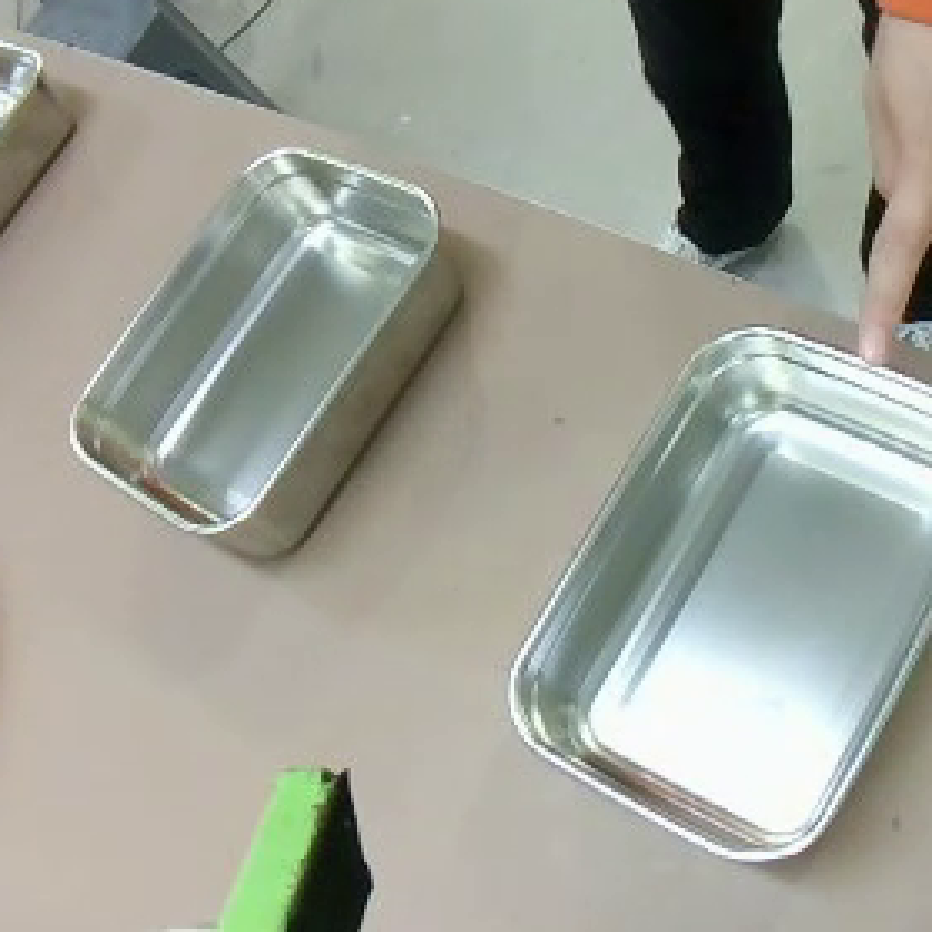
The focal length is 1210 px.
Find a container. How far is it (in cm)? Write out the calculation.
Pixel: (739, 616)
Endpoints: (636, 811), (874, 370)
Span in pixels = sqrt((874 - 636)^2 + (811 - 370)^2) = 501 px
Real span: about 18.8 cm
Depth = focal length * real span / span in pixels = 1210 * 18.8 / 501 = 45.4 cm
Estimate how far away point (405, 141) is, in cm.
187.0
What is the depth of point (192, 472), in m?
0.567
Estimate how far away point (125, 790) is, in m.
0.503
